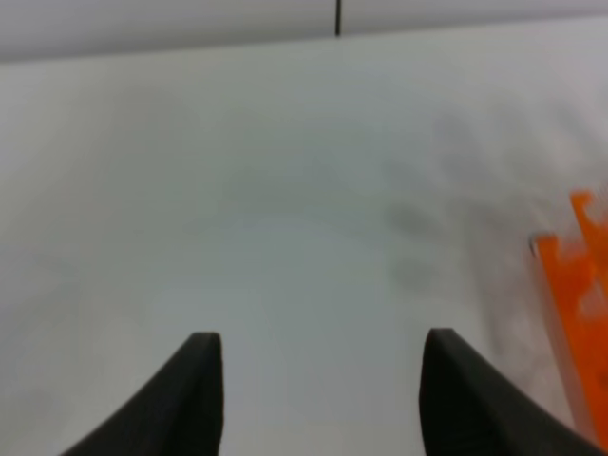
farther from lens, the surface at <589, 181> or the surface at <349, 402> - The surface at <589, 181>
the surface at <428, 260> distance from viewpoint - 34.3 centimeters
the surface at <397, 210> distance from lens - 36.3 centimeters
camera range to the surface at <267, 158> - 38.9 centimeters
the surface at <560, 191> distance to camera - 36.7 centimeters
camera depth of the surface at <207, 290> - 33.5 centimeters
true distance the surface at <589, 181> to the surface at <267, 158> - 20.8 centimeters
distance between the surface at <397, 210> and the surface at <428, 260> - 4.0 centimeters
